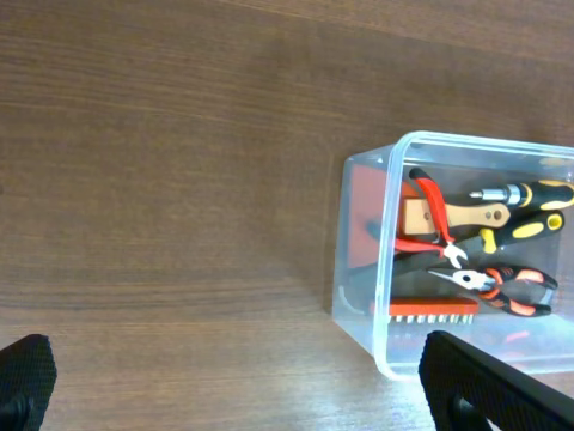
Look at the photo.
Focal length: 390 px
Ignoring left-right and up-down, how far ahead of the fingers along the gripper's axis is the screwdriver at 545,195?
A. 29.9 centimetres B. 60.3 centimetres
A
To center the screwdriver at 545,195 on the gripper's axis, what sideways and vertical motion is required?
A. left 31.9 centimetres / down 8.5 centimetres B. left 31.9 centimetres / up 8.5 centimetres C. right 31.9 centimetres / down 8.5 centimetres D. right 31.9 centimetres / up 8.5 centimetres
C
